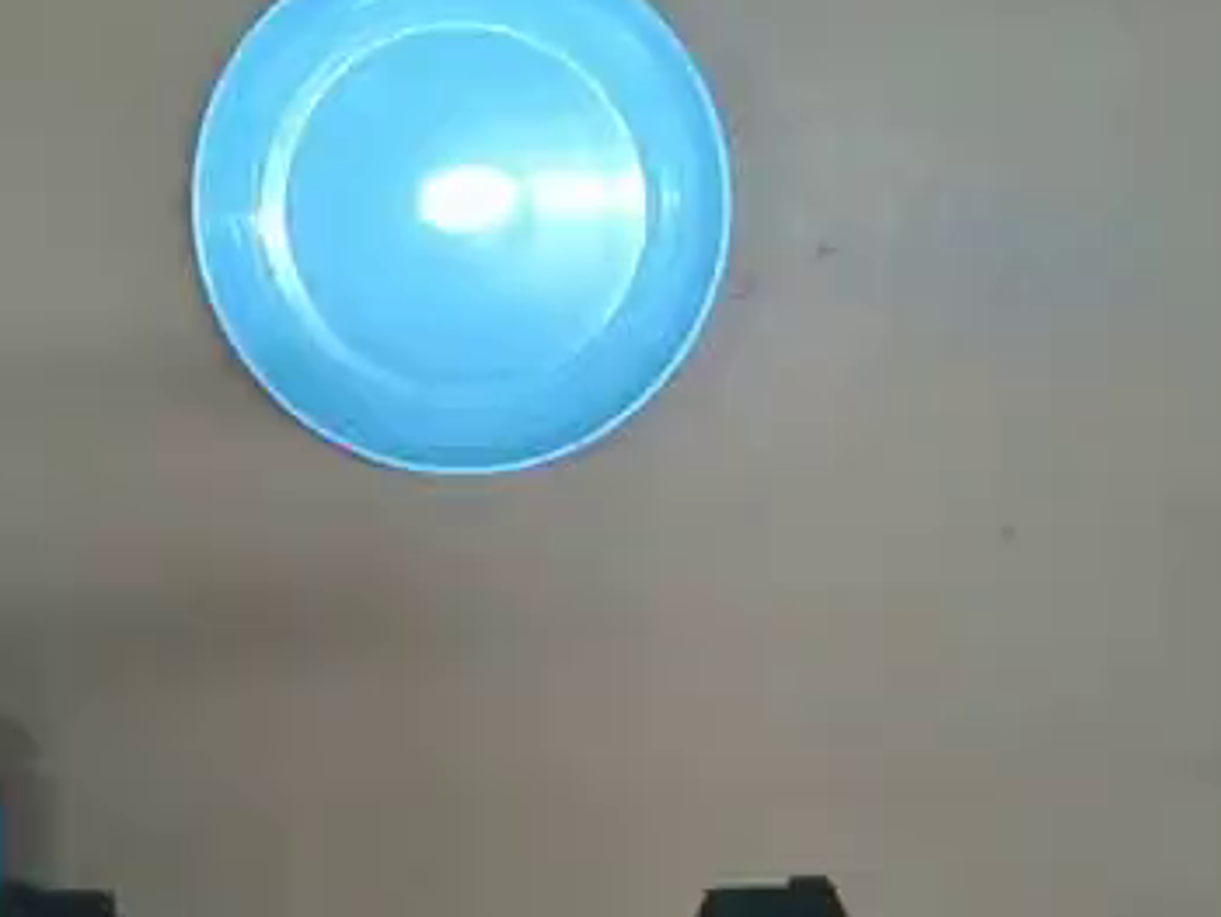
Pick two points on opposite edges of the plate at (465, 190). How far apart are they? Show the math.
True size ~ 19.8 cm
Opposite edges: (193, 202), (730, 202)
Size in pixels = 730 - 193 = 537 px
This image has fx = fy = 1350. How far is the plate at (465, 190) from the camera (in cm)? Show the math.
Depth = focal length * true size / size in pixels = 1350 * 19.8 / 537 = 49.8 cm
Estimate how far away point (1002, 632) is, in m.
0.550
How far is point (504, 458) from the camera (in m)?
0.515
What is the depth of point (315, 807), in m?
0.555
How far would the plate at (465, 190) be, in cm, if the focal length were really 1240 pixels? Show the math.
Depth = focal length * true size / size in pixels = 1240 * 19.8 / 537 = 45.7 cm
